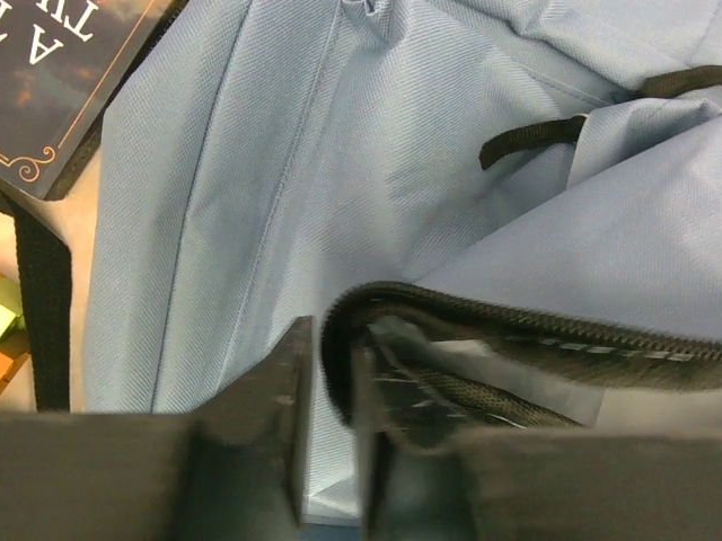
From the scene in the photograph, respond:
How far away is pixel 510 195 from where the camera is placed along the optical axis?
0.22m

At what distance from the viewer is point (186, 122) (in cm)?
17.2

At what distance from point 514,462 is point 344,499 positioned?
19.9cm

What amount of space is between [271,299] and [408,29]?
0.12 m

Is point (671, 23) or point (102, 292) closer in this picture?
point (102, 292)

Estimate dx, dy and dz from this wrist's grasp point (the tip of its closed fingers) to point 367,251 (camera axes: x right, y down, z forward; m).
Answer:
(0.012, -0.027, 0.052)

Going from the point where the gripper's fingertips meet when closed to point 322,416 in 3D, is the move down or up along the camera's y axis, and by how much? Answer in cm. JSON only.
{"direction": "down", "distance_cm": 4.1}

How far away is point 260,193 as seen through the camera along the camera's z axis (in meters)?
0.19

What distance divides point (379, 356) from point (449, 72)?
140 mm

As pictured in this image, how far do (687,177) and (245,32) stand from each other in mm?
172

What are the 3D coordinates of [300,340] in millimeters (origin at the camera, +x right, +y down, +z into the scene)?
(-15, 17, 120)

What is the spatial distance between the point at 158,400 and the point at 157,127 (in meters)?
0.10

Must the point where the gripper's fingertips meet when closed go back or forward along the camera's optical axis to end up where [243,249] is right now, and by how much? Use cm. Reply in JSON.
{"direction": "forward", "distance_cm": 4.3}

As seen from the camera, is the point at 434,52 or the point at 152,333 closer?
the point at 152,333

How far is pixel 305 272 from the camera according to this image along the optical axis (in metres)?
0.20

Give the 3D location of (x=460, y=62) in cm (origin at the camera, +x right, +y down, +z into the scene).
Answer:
(4.1, -8.6, 20.4)

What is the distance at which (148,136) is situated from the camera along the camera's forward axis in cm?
16.7

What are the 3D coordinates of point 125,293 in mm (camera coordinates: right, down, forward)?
(-84, 8, 168)

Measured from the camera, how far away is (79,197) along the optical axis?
0.681ft

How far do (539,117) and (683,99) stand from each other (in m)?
0.06

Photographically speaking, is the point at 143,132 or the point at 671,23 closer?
the point at 143,132

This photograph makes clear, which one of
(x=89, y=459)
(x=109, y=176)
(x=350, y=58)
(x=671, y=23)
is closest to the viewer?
(x=89, y=459)

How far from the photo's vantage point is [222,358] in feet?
0.62

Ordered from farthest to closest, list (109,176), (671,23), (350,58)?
(671,23), (350,58), (109,176)

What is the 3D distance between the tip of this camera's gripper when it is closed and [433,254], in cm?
7.7

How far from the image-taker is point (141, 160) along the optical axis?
167mm

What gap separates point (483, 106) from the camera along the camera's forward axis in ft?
0.69
